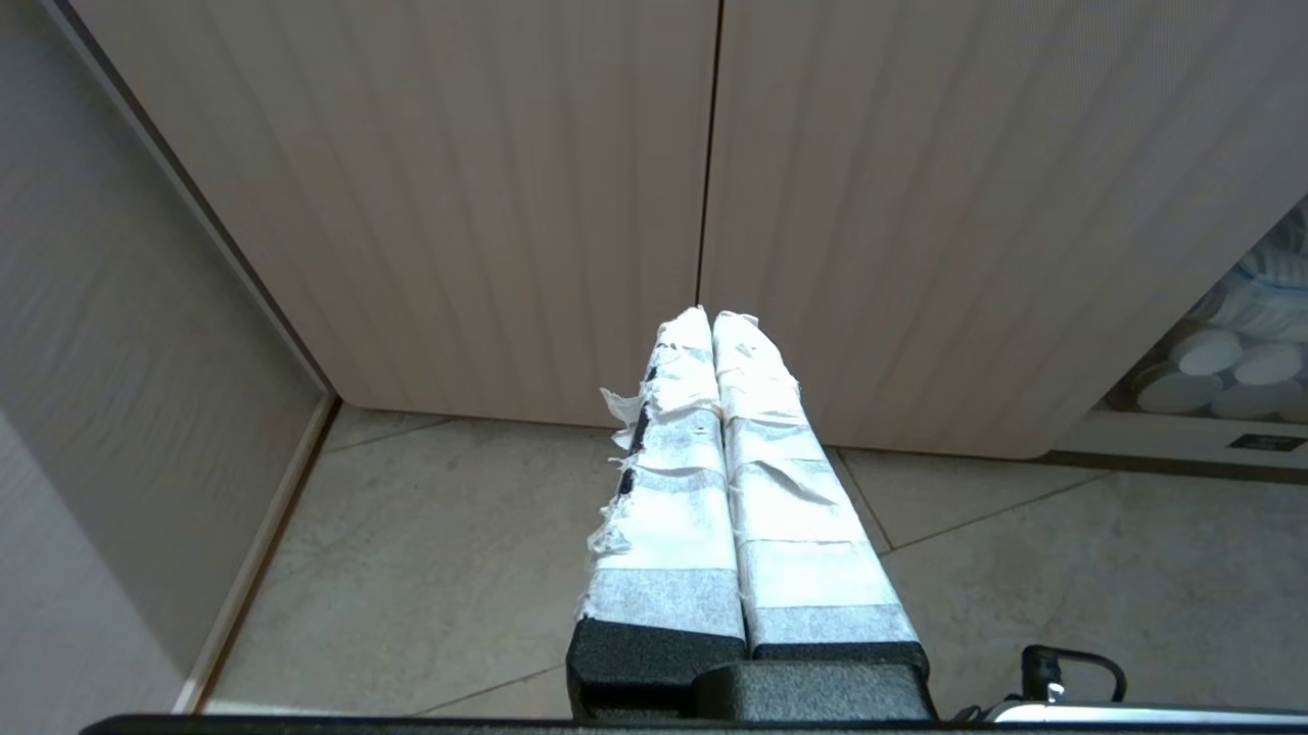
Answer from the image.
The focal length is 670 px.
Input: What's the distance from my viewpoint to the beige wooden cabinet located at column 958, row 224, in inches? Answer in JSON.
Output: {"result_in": 20.0}
